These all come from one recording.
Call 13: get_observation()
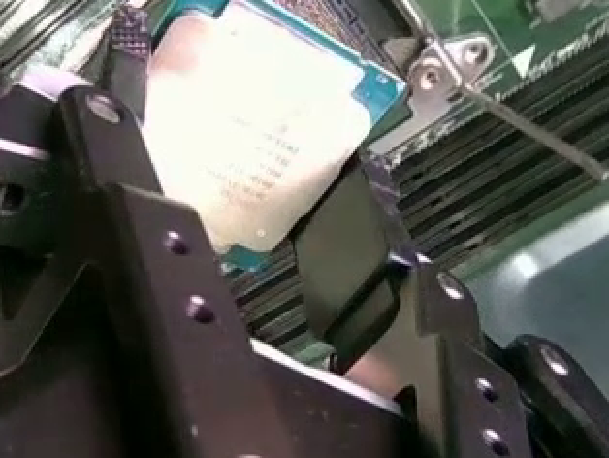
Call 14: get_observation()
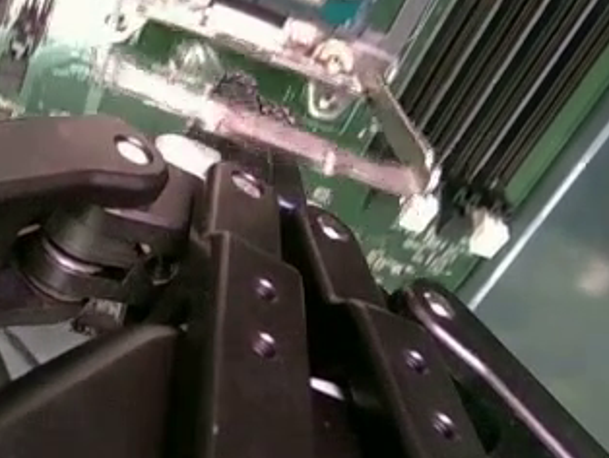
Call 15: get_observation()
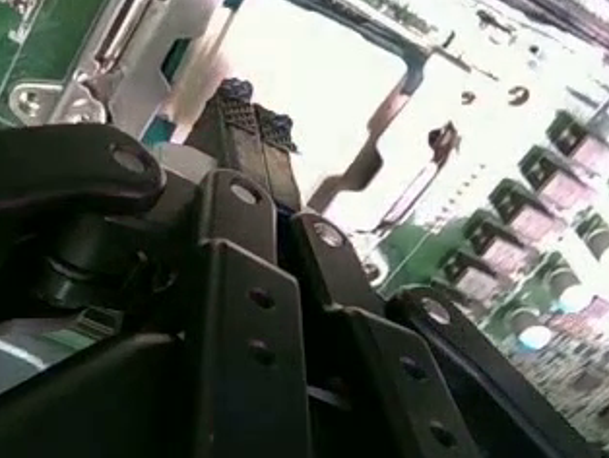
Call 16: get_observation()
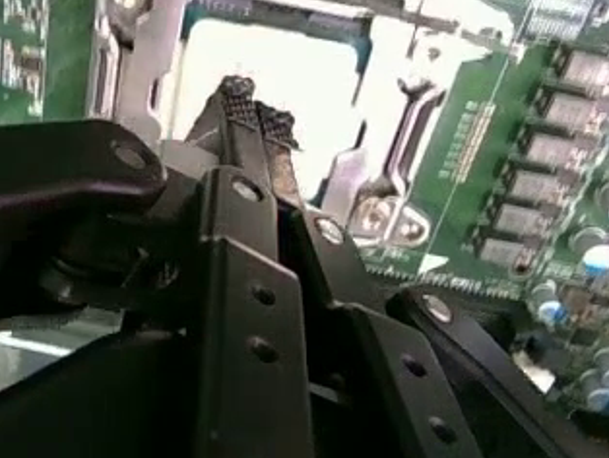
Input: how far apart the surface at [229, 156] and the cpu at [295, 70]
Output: 45 mm
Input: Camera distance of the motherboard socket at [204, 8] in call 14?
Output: 174 mm
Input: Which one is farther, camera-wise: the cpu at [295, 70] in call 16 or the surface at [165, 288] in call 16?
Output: the cpu at [295, 70] in call 16
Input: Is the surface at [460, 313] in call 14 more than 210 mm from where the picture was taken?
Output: no
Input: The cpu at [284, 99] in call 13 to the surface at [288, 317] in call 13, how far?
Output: 112 mm
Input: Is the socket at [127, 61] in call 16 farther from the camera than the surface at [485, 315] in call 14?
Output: no
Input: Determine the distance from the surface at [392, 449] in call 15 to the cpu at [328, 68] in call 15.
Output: 96 mm
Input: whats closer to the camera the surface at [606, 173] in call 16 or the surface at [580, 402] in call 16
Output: the surface at [606, 173] in call 16
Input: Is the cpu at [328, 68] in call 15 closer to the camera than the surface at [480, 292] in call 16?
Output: yes
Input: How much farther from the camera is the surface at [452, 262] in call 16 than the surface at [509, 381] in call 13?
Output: 111 mm
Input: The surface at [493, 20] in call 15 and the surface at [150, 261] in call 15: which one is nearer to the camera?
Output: the surface at [150, 261] in call 15
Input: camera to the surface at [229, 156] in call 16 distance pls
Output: 139 mm
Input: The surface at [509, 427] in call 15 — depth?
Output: 108 mm
